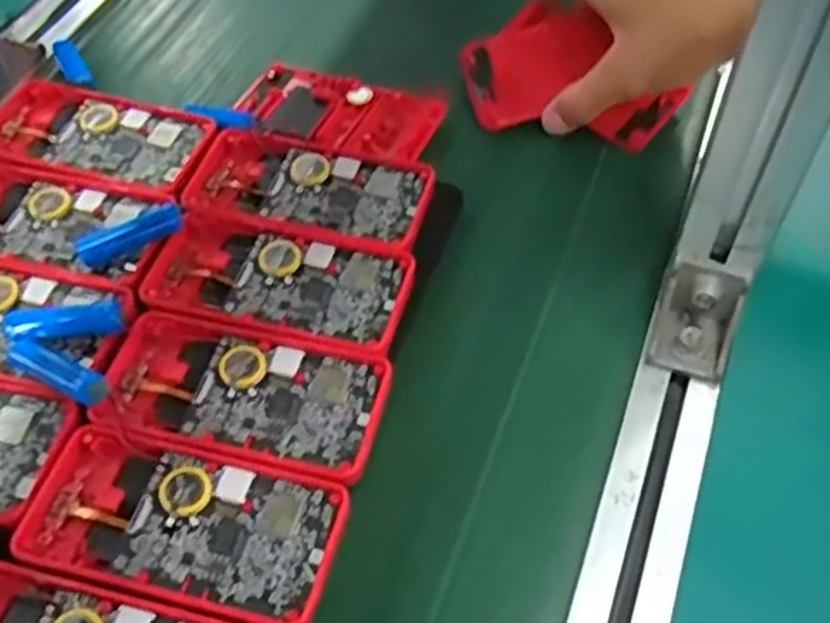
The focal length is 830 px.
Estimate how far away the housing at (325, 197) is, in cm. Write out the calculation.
Edge pixels: (198, 165), (427, 212)
Actual size ≈ 12.5 cm
Size in pixels = √((427 − 198)² + (212 − 165)²) = 234 px
Distance from the camera = focal length × actual size / size in pixels = 830 × 12.5 / 234 = 44.3 cm
